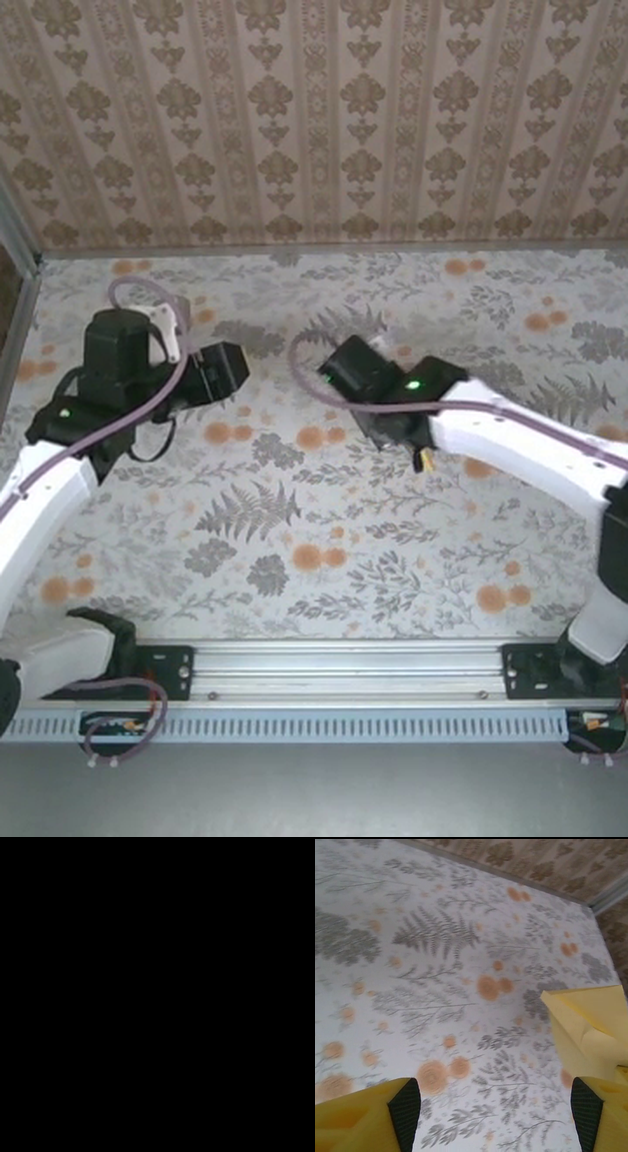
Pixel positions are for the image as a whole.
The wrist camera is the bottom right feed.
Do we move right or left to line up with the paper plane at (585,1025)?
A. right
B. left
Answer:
A. right
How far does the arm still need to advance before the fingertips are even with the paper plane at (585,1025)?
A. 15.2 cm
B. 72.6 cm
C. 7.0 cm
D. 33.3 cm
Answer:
A. 15.2 cm
